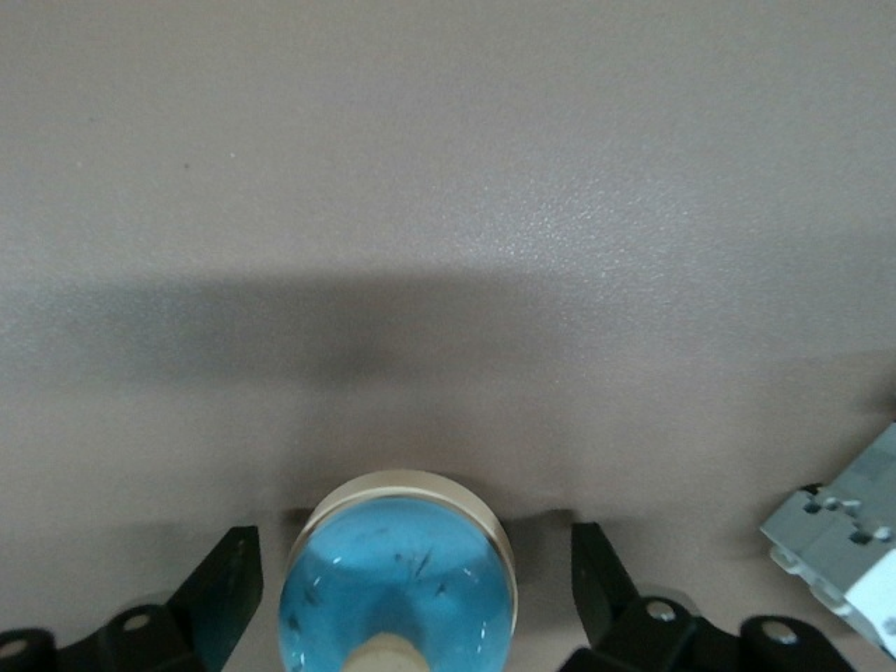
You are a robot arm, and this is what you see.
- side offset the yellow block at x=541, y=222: Not visible.
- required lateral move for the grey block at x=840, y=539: Right.
